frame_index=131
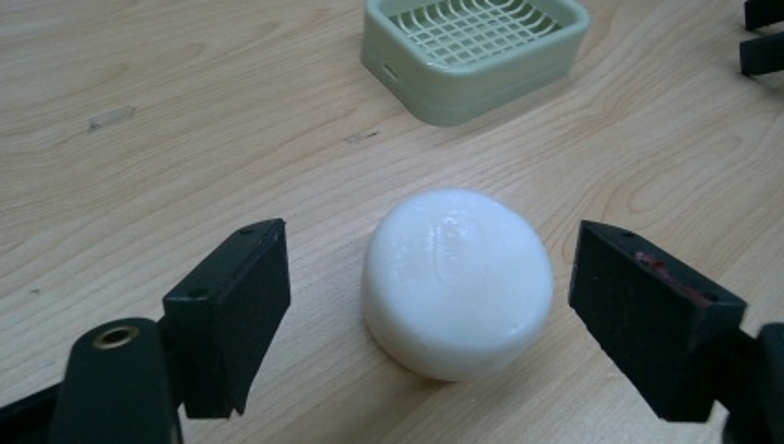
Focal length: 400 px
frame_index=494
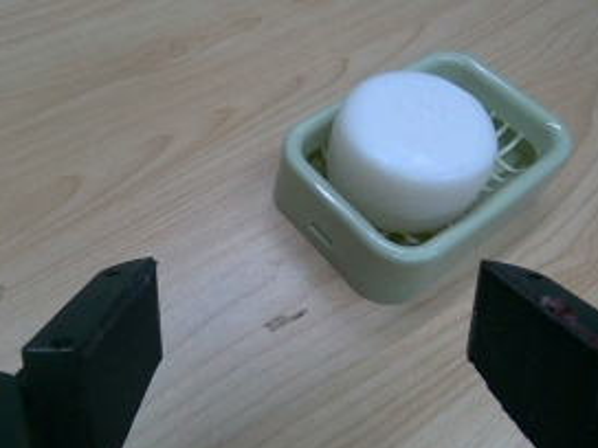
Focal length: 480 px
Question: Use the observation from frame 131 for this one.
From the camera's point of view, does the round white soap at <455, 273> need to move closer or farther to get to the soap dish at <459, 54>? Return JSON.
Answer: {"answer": "farther"}

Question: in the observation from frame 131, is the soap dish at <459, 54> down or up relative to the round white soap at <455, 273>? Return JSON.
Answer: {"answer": "up"}

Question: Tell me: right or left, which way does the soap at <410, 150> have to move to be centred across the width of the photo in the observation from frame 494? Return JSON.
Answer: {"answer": "left"}

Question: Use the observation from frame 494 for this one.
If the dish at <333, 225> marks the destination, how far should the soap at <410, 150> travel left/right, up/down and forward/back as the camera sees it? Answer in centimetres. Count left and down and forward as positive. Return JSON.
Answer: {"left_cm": 2.7, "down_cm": 2.7, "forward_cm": 1.5}

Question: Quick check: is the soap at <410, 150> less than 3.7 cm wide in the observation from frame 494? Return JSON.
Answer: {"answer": false}

